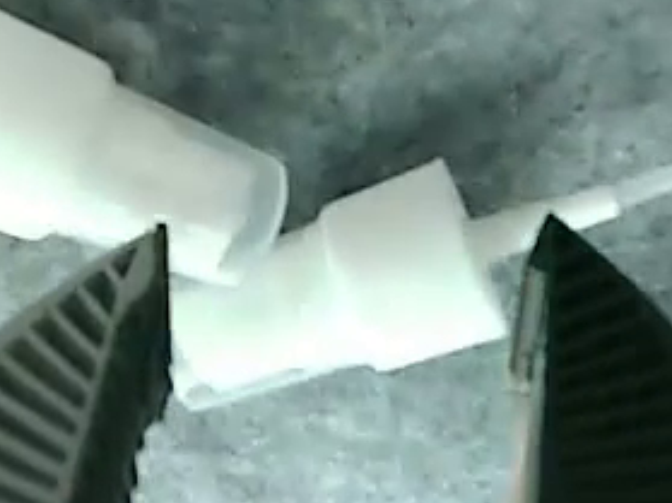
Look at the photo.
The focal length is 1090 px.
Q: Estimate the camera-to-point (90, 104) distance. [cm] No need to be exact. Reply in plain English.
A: About 12 centimeters.
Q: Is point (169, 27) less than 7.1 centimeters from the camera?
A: no
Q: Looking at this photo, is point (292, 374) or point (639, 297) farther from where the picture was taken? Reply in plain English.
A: Point (292, 374) is the more distant one.
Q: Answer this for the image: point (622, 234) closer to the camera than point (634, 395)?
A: no
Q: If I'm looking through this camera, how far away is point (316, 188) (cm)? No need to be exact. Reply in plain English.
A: About 15 centimeters.
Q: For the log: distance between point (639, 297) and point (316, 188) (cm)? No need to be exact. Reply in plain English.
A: They're about 5 centimeters apart.
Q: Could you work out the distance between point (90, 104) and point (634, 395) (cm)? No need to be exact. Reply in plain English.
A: 7 centimeters
